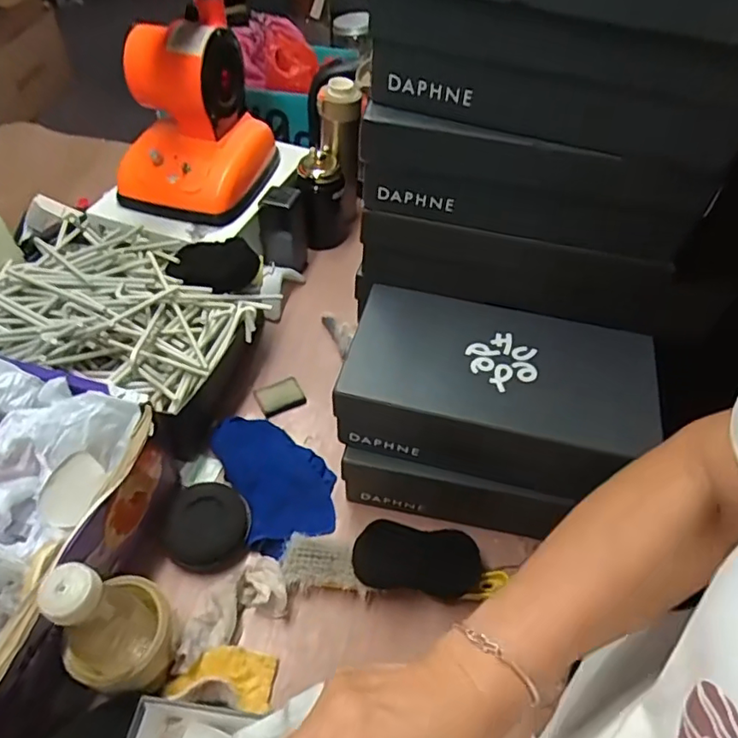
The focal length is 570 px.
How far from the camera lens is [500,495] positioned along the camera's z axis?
1.926 feet

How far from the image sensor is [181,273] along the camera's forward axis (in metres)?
0.72

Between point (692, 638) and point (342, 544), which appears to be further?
point (342, 544)

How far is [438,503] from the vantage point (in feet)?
2.04

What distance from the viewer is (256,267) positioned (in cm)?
70.9

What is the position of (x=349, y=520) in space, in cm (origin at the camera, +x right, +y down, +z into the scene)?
(-2.2, 17.3, 64.6)

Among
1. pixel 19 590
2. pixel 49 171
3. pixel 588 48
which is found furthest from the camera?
pixel 49 171

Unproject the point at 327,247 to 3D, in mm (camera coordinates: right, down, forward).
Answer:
(-68, -201, 935)

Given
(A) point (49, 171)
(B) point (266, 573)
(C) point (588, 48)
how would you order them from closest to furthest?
(C) point (588, 48)
(B) point (266, 573)
(A) point (49, 171)

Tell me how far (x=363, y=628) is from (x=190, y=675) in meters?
0.17

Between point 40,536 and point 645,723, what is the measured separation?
1.495 feet

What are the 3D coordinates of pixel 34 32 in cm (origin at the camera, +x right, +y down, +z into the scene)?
(-82.2, -82.6, 139.2)

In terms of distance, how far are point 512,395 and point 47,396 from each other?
444mm

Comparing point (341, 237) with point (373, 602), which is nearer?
point (373, 602)

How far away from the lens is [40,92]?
5.076ft

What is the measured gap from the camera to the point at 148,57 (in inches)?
28.14

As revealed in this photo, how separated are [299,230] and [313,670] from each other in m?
0.61

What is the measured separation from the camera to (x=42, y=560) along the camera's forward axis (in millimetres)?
455

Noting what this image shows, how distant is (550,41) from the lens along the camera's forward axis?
390 mm

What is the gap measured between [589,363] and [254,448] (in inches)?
14.87

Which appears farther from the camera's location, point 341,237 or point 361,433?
point 341,237

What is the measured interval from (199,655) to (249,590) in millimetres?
75

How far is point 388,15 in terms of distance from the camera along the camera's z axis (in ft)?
1.39
